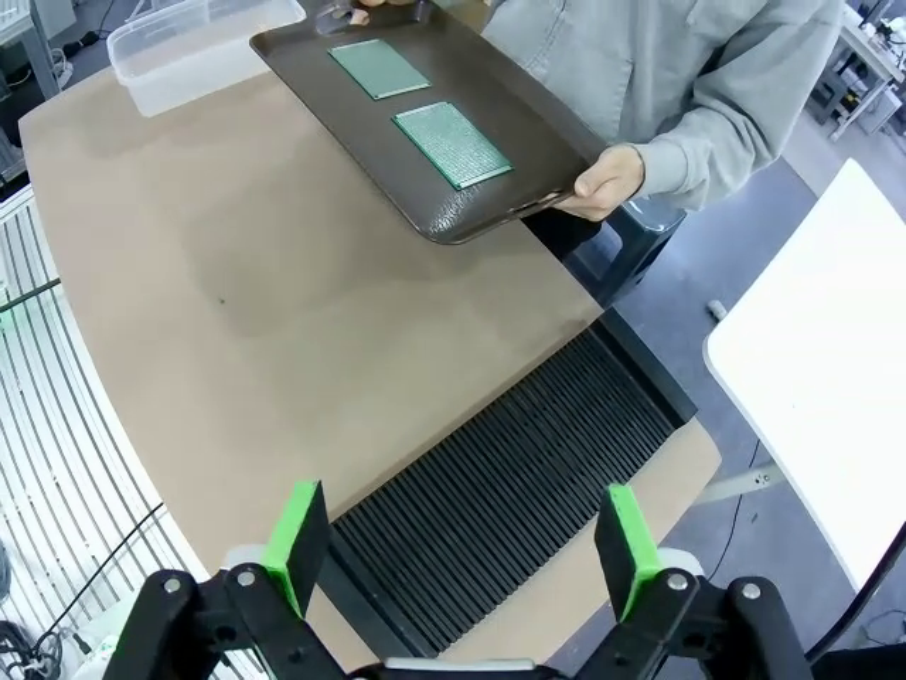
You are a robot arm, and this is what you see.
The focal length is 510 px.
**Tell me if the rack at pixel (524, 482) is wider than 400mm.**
no

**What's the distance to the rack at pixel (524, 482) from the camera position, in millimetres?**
553mm

